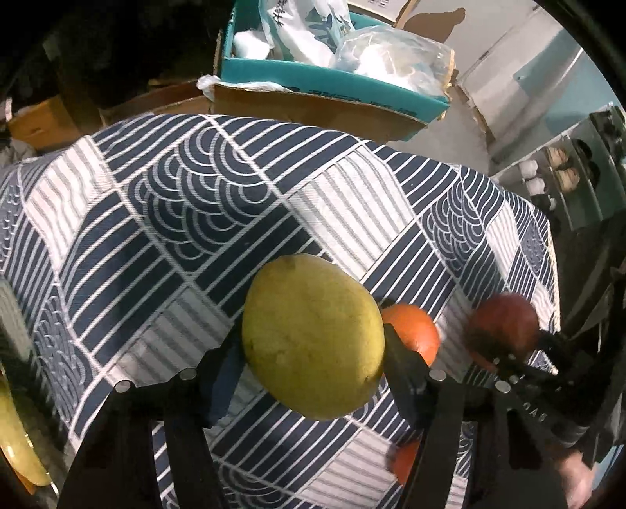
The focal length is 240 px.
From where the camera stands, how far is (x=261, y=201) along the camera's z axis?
136mm

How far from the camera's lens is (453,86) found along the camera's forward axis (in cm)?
110.3

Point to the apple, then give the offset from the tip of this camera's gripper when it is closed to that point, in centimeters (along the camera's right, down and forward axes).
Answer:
[504,327], offset (14.9, 1.4, 0.5)

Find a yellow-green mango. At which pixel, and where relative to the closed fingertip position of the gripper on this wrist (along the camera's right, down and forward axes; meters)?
[313, 336], offset (0.001, -0.010, -0.050)

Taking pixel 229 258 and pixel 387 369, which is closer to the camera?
pixel 387 369

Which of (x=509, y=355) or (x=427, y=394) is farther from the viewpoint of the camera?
(x=509, y=355)

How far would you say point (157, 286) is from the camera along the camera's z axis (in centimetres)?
10.9

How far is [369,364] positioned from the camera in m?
0.085

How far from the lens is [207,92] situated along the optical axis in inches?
8.81

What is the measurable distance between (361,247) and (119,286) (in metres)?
0.151

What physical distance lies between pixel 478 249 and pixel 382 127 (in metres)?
0.255

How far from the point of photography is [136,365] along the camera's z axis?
93 mm

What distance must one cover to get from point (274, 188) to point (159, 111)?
0.450 metres

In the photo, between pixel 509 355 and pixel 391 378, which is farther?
pixel 509 355

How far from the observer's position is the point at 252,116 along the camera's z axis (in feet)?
0.905

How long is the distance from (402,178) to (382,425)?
18.4 cm

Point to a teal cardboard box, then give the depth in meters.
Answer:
(333, 82), 0.233 meters

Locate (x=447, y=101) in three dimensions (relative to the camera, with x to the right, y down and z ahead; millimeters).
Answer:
(218, -260, 271)

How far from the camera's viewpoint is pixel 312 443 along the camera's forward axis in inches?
4.91

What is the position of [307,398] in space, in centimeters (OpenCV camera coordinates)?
(-0.2, 5.2, 8.2)
